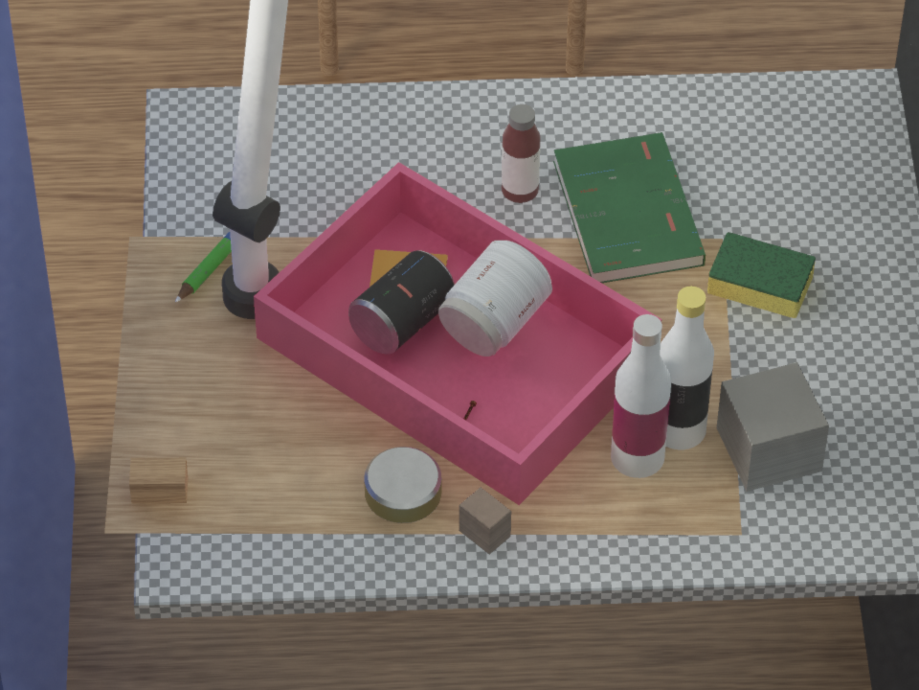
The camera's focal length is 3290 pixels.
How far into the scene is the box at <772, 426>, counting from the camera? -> Approximately 11.8 feet
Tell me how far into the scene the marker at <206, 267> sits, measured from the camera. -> Approximately 12.5 feet
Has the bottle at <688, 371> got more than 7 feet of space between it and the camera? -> Yes
